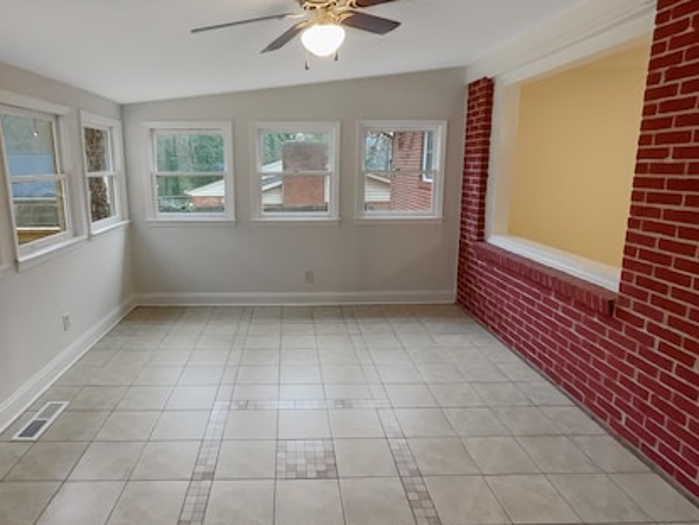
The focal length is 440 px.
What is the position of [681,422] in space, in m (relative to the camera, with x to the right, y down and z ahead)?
(1.51, 0.74, 2.26)

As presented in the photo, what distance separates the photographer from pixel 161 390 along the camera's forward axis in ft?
9.41

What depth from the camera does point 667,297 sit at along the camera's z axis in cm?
231

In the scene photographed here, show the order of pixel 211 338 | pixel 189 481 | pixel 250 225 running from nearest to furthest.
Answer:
pixel 189 481
pixel 211 338
pixel 250 225

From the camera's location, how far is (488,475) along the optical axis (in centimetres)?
228

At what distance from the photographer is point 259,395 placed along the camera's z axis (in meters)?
2.88

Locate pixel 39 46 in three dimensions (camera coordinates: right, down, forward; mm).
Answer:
(-1724, -1201, 2186)

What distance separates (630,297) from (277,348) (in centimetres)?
242

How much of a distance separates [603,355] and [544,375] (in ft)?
2.09

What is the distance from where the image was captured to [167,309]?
4.51 metres

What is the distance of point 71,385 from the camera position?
2.87m

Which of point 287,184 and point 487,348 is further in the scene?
point 287,184

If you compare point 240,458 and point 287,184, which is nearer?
point 240,458

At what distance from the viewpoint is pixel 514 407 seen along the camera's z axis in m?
2.91

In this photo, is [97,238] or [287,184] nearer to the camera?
[97,238]

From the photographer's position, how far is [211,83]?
3.73 meters

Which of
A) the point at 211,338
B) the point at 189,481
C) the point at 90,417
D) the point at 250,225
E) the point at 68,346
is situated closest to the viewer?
the point at 189,481

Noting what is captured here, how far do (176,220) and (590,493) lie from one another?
13.3ft

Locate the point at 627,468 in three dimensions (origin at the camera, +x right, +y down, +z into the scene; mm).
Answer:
(1353, 1020, 2405)

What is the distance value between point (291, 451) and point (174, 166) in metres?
3.30

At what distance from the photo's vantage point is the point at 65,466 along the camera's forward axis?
2101 mm

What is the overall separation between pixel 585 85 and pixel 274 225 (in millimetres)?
3296

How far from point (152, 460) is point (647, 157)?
297 centimetres
